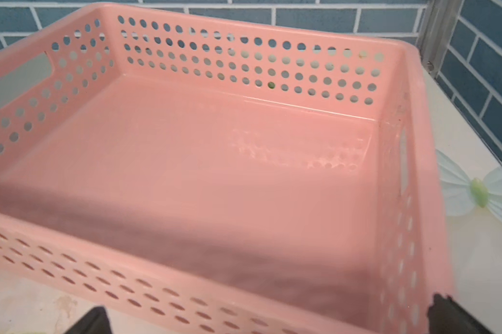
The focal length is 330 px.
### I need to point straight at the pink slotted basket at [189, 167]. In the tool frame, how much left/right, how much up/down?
Left: 6.8 cm, down: 7.0 cm

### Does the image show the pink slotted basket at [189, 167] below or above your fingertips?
Above

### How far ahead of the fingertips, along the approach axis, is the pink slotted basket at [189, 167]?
18.5 cm

